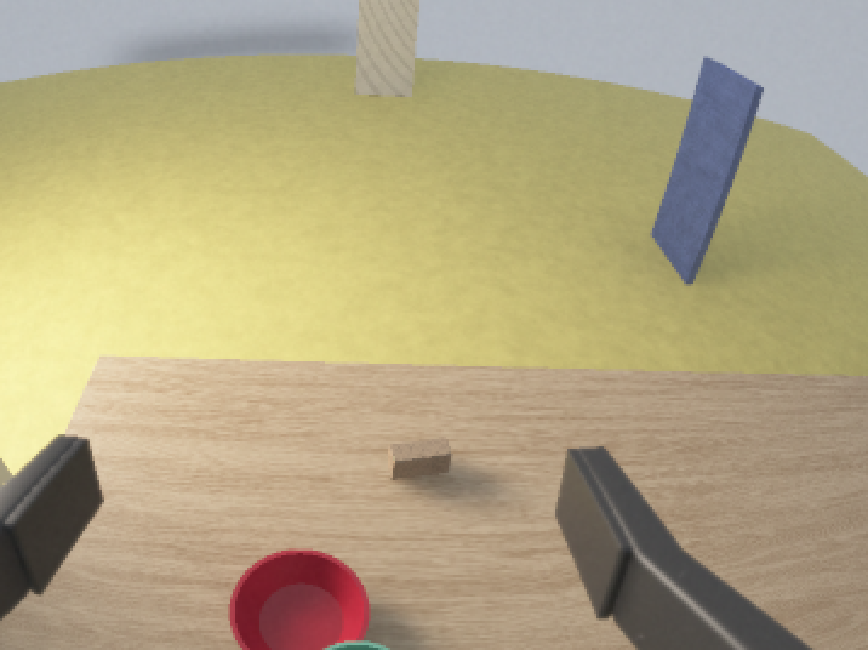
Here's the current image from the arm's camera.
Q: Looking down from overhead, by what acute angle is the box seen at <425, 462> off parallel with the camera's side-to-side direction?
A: approximately 15 deg
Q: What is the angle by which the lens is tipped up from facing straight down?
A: approximately 51 deg
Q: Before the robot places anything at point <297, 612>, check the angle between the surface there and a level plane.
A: approximately 0 deg
